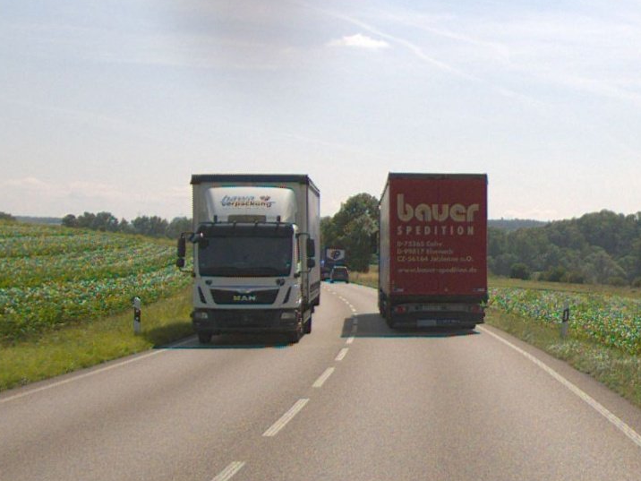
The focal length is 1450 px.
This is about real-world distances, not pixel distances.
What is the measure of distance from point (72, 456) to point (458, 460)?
3.24m

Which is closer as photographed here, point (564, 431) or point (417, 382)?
point (564, 431)

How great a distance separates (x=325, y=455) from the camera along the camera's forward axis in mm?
12290

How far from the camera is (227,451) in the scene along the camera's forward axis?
41.5ft

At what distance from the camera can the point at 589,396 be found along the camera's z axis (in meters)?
18.0

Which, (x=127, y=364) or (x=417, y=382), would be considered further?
(x=127, y=364)

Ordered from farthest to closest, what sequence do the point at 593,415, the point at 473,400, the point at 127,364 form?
1. the point at 127,364
2. the point at 473,400
3. the point at 593,415

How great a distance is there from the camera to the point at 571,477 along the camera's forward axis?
10.7 m

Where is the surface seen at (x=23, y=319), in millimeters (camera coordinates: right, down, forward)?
(-6373, 1639, 32460)

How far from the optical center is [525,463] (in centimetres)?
1164

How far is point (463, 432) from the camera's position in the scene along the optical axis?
1401 centimetres

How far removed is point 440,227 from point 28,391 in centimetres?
1872

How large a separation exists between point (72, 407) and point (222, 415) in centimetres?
202

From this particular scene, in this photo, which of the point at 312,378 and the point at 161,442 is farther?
the point at 312,378

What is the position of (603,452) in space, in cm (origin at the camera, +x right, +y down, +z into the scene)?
(245, 176, 1235)

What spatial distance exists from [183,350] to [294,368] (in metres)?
5.92

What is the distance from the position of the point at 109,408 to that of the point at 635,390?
6459mm

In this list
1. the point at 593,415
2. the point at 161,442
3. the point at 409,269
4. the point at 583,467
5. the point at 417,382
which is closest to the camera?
the point at 583,467

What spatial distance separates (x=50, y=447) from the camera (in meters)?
13.2

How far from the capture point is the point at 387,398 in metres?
17.9

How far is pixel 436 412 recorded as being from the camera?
16.1 metres

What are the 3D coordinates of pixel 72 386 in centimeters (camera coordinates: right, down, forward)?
(-332, 189, 2010)

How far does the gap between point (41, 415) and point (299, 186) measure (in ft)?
58.9
